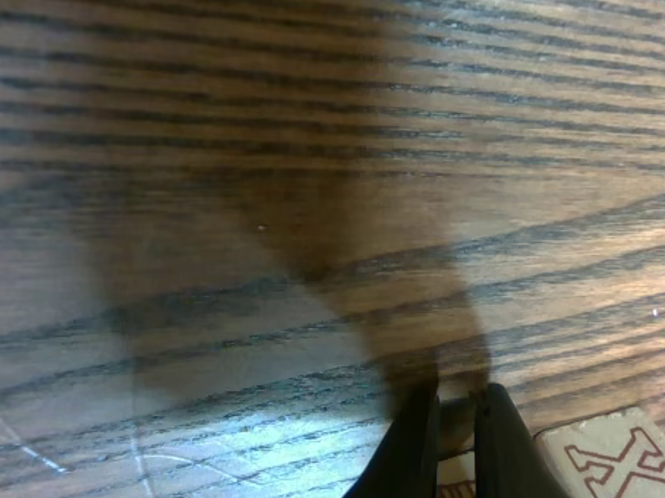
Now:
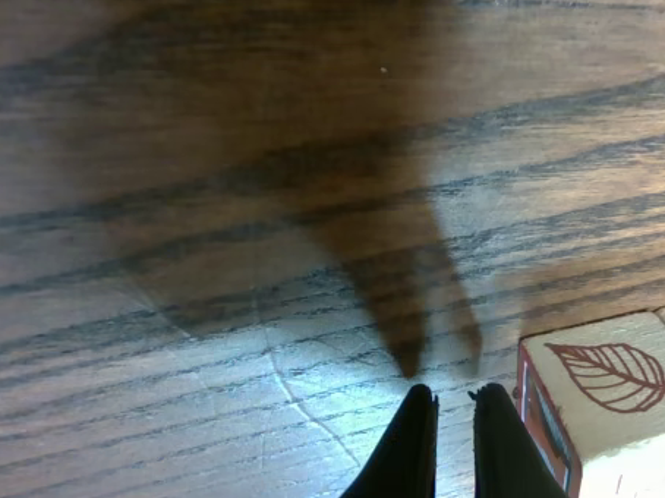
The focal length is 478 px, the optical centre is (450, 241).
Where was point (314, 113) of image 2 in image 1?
[194, 263]
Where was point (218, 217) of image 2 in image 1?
[96, 354]
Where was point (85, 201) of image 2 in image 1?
out of view
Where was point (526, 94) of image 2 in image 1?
[399, 245]
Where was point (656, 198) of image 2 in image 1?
[532, 328]
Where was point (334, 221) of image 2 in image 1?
[216, 356]
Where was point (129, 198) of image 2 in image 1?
[0, 339]
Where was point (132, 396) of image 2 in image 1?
out of view
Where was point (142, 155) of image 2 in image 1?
[17, 301]
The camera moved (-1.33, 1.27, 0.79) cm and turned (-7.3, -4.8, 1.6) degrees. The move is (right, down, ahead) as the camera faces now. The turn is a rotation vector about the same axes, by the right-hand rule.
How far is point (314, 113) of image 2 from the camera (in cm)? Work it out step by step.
Same point in image 1: (194, 263)
Lens distortion: small
Corrected for the turn = (194, 263) rotated by (7.3, 4.8, -1.6) degrees = (243, 209)
Shift in y = 209 - 113 = 96 px
Pixels from centre = 209 - 241 = -32 px
Depth = (focal length * move down - pixels from centre * move ahead) / shift = (478 * 1.27 - (-32) * 0.79) / 96 = (607.06 - (-25.28)) / 96 = 632.34 / 96 = 6.6 cm
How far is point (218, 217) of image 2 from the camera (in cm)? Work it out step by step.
Same point in image 1: (96, 354)
Lens distortion: small
Corrected for the turn = (96, 354) rotated by (7.3, 4.8, -1.6) degrees = (163, 295)
Shift in y = 295 - 217 = 78 px
Pixels from centre = 295 - 241 = 54 px
Depth = (focal length * move down - pixels from centre * move ahead) / shift = (478 * 1.27 - 54 * 0.79) / 78 = (607.06 - 42.66) / 78 = 564.4 / 78 = 7.2 cm
